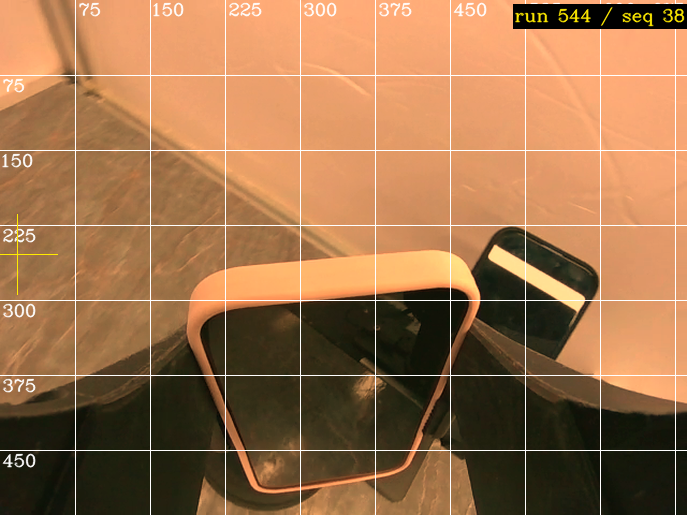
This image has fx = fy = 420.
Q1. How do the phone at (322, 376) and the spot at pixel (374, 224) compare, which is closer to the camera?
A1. The phone at (322, 376).

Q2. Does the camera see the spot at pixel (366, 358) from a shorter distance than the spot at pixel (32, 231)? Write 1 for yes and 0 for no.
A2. 1

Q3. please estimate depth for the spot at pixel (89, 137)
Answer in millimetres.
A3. 470 mm.

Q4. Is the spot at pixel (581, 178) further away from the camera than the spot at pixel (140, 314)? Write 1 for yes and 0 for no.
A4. 0

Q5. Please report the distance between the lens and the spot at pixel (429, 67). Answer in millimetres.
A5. 312 mm.

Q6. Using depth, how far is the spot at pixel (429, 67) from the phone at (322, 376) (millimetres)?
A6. 266 mm.

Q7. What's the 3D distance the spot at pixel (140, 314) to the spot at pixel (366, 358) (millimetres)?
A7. 319 mm.

